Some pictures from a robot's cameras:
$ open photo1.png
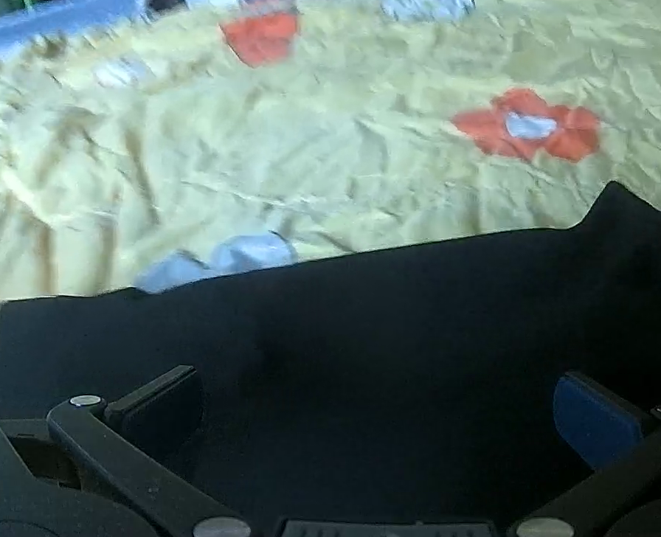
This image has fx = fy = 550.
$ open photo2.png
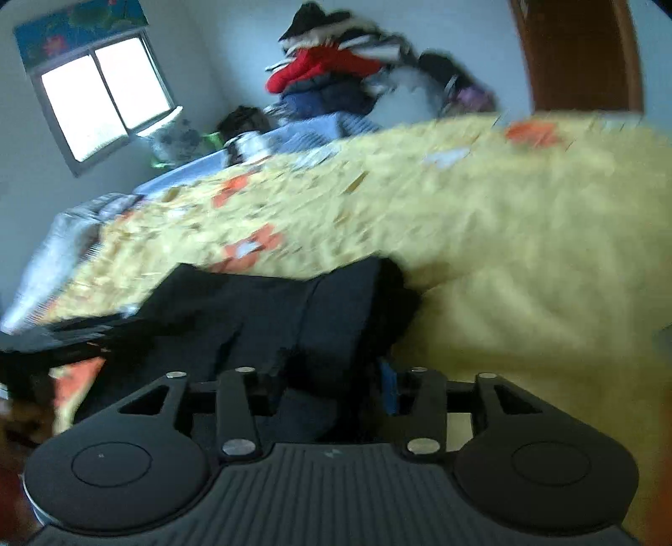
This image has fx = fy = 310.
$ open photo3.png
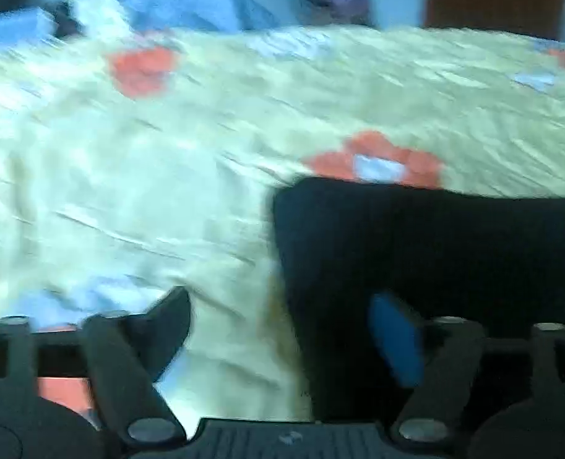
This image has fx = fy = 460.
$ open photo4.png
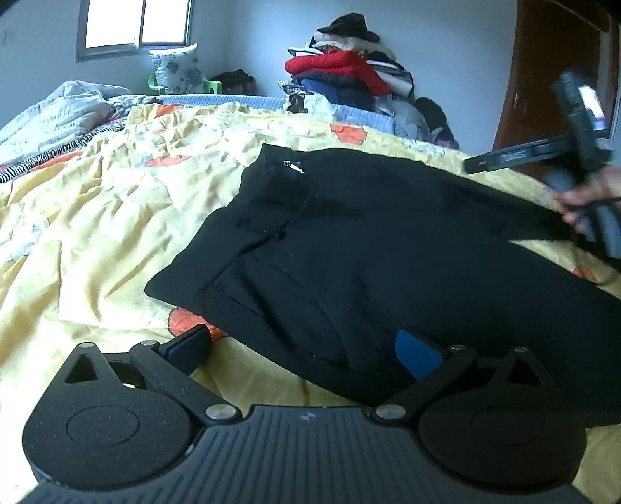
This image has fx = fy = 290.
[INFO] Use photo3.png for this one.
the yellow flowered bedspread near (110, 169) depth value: 304 millimetres.
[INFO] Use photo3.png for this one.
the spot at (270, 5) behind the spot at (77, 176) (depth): 1320 millimetres.
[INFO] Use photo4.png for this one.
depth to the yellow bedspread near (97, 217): 217 millimetres.
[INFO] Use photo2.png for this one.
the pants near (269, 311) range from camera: 197 millimetres.
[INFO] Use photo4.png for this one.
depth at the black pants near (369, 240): 217 millimetres.
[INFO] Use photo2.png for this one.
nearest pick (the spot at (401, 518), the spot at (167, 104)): The spot at (401, 518).
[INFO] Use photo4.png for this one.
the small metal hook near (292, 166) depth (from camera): 326 millimetres.
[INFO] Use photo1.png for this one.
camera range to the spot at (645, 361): 155 millimetres.
